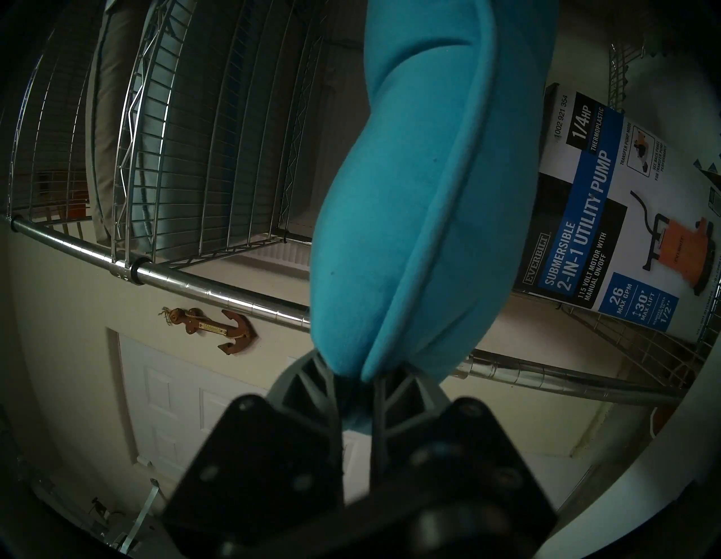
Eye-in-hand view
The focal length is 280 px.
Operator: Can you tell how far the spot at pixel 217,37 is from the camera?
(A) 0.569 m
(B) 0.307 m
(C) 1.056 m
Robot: (B)
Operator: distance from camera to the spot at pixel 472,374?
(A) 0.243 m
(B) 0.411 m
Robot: (A)
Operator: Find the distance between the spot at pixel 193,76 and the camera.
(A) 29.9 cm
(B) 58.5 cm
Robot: (A)
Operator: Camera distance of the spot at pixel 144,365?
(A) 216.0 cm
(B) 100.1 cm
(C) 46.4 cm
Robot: (B)
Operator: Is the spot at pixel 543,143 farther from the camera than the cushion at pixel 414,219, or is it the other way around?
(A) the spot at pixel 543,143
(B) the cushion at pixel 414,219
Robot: (A)
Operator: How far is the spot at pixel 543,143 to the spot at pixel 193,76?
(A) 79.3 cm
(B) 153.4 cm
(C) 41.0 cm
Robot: (C)
